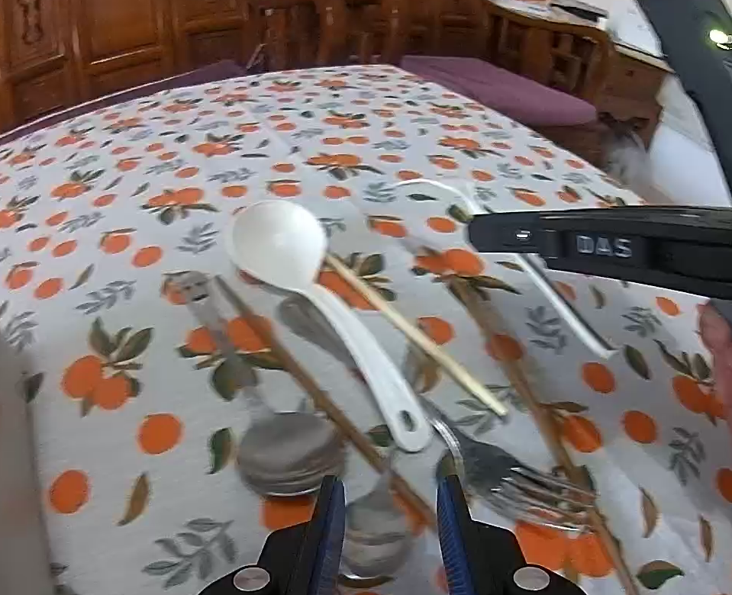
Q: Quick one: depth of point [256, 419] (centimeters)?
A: 19.1 centimeters
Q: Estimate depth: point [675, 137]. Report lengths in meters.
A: 1.446 meters
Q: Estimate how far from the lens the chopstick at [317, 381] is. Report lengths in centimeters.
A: 20.9 centimeters
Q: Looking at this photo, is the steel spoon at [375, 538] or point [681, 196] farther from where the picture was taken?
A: Point [681, 196]
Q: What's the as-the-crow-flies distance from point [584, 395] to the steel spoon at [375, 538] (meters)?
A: 0.130 meters
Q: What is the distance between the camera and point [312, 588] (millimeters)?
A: 73 millimeters
